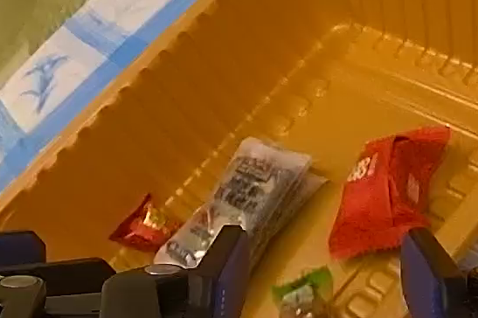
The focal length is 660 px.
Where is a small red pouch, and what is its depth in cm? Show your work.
Pixel: (386, 184)
Endpoints: (346, 181), (426, 201)
Apparent size = √((426 − 346)² + (201 − 181)²) = 82 px
Real size ≈ 3.6 cm
Depth = focal length × real size ÷ apparent size = 660 × 3.6 ÷ 82 = 29.0 cm
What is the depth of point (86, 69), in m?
0.472
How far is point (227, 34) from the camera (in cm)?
35.6
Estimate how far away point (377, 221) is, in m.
0.266
